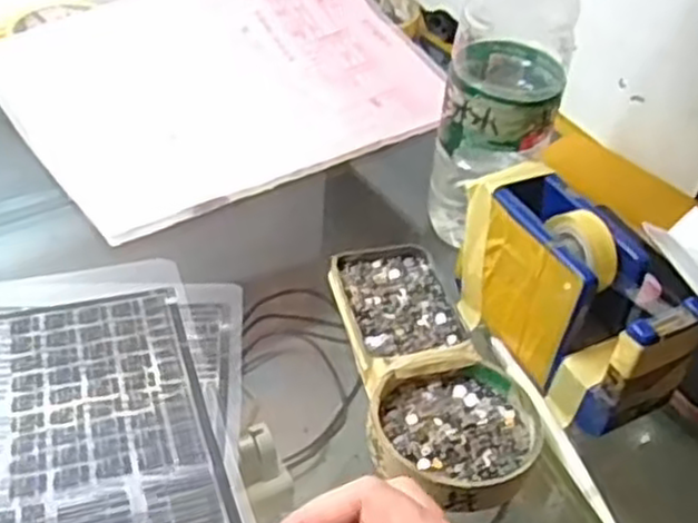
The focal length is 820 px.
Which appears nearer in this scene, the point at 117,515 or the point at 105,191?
the point at 117,515

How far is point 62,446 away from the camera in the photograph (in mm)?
368

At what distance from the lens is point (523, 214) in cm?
42.0

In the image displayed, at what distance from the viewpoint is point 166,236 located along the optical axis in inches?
37.98

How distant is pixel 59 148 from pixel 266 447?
246 mm

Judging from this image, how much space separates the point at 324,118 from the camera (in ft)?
1.970

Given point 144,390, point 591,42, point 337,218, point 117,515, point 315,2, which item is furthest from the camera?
point 337,218

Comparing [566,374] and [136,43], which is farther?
[136,43]

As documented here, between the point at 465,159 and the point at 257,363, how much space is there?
0.824 feet

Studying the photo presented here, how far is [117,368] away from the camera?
419mm

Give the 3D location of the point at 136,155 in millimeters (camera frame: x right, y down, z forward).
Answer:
(-145, -72, 569)

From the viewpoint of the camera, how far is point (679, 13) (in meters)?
0.538

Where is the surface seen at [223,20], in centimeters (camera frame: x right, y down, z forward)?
(-10.1, -19.3, 67.6)

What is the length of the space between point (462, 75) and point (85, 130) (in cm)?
27.6

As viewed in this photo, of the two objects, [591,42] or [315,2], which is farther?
[315,2]

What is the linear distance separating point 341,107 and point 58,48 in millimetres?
219

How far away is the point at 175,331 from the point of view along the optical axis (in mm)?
445

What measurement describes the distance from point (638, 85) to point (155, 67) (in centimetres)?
35.7

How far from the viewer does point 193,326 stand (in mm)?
449

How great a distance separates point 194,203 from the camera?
53.3cm

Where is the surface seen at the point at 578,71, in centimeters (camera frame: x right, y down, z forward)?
(17.3, -14.2, 62.6)

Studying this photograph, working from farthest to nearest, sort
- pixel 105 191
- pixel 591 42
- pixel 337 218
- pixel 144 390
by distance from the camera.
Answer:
pixel 337 218 > pixel 591 42 > pixel 105 191 > pixel 144 390

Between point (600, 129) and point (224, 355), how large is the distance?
1.164 feet
